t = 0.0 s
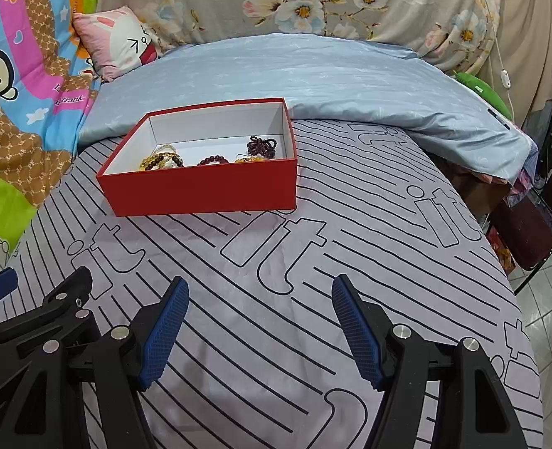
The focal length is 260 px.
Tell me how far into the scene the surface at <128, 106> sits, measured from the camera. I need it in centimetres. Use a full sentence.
Looking through the camera, the surface at <128, 106> is about 47 cm away.
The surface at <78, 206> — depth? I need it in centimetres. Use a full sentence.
The camera's distance to the surface at <78, 206> comes out to 30 cm.
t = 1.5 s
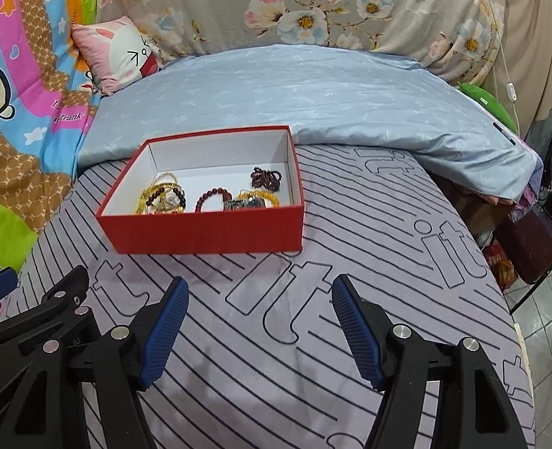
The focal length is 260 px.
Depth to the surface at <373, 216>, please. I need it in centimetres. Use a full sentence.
The depth at the surface at <373, 216> is 31 cm.
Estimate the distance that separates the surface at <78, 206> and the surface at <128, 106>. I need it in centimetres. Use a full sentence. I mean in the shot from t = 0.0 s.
A string stretched from the surface at <78, 206> to the surface at <128, 106> would measure 30 cm.
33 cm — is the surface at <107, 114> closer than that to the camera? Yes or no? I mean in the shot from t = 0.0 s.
No
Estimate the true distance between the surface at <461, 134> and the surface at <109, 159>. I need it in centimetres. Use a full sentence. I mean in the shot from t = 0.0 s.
The straight-line distance between the surface at <461, 134> and the surface at <109, 159> is 64 cm.
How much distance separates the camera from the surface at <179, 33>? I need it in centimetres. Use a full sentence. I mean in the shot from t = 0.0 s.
The z-distance from the camera to the surface at <179, 33> is 87 cm.
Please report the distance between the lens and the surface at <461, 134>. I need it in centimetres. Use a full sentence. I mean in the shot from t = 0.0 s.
The distance between the lens and the surface at <461, 134> is 43 cm.
